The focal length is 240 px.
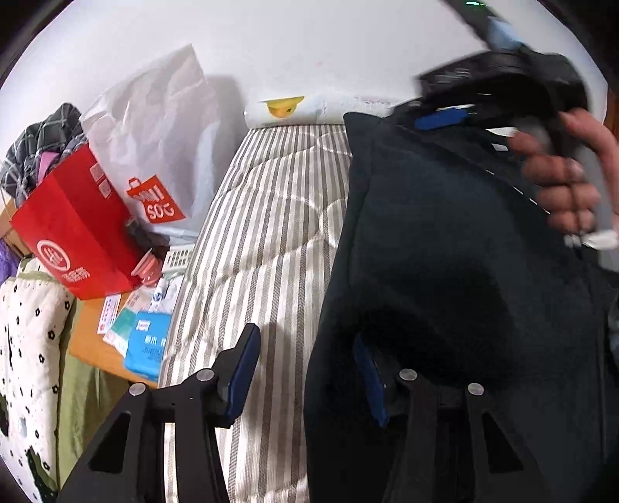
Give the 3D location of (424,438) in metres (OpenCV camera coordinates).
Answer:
(0.032, 0.046, 0.046)

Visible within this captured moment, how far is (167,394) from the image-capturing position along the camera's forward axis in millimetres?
65

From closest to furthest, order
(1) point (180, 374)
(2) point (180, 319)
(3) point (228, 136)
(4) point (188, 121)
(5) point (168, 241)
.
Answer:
(1) point (180, 374)
(2) point (180, 319)
(4) point (188, 121)
(3) point (228, 136)
(5) point (168, 241)

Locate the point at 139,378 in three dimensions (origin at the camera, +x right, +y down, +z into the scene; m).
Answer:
(-0.252, 0.167, 0.267)

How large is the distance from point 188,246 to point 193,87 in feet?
0.874

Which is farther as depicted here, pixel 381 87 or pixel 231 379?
pixel 381 87

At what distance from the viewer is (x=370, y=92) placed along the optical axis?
29.8cm

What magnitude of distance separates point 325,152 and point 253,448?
27.9 cm

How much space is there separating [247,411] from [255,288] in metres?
0.077

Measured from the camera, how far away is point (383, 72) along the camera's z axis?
0.875ft

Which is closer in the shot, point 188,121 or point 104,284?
point 188,121

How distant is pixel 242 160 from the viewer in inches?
10.04

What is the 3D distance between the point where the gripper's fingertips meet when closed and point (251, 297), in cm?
4.2

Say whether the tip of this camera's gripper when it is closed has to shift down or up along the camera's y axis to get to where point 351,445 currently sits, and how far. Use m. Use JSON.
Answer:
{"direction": "down", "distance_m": 0.047}

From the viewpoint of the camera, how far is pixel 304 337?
0.130 m

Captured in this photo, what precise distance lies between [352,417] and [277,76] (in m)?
0.425

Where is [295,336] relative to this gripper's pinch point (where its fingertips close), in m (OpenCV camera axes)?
(-0.006, 0.004, 0.000)

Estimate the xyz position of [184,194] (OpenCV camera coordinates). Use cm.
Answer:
(-18.5, -11.3, 31.6)

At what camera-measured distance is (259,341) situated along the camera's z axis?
4.72 inches

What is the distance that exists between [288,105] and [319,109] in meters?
0.046

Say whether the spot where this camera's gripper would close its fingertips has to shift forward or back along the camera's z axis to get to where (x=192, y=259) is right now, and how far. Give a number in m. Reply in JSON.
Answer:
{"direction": "forward", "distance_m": 0.041}

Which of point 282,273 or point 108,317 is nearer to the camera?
point 282,273

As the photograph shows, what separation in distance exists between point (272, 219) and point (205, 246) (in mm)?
58

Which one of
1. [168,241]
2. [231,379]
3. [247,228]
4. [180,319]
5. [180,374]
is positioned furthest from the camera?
[168,241]

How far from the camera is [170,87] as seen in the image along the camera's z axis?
0.687 feet

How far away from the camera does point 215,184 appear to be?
0.329 m

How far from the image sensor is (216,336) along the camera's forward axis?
13.3cm
